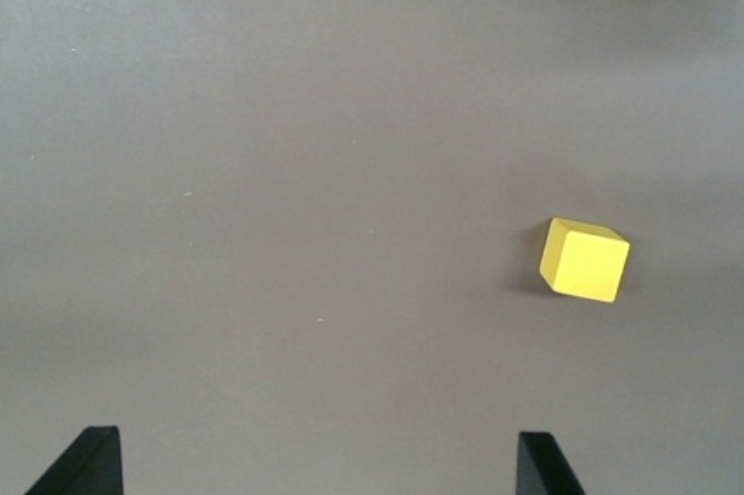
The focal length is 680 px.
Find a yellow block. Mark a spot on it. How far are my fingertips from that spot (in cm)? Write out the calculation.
Where the fingertips would meet: pixel (325, 448), depth ≈ 16.4 cm
Yellow block: pixel (584, 253), depth ≈ 51.0 cm
Ahead = object depth − fingertip depth = 51.0 − 16.4 = 34.6 cm
Right of the fingertips ≈ 17.3 cm
Down from the fingertips ≈ -2.2 cm
Distance = √(ahead² + right² + down²) = √(34.6² + 17.3² + (-2.2)²) = 38.7 cm
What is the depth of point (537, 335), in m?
0.58
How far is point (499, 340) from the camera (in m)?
0.58
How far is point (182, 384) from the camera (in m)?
0.59
